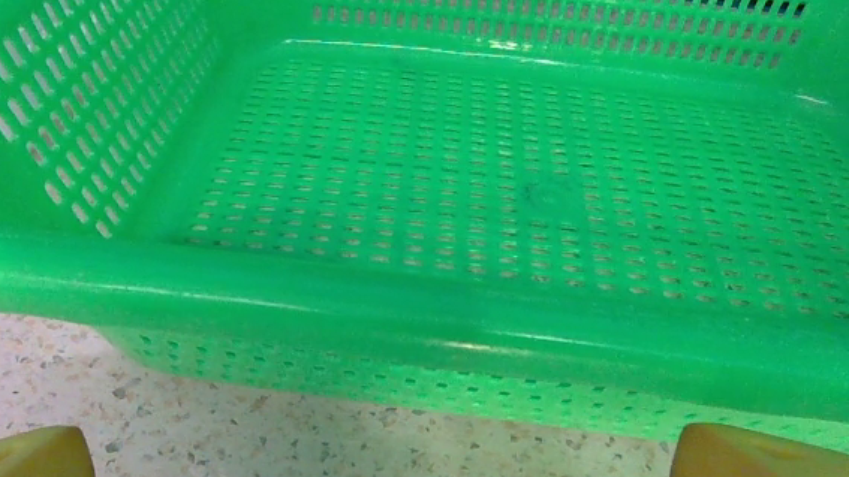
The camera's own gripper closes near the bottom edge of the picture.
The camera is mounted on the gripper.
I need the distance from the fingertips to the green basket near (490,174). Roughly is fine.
I'd put it at 17 cm.
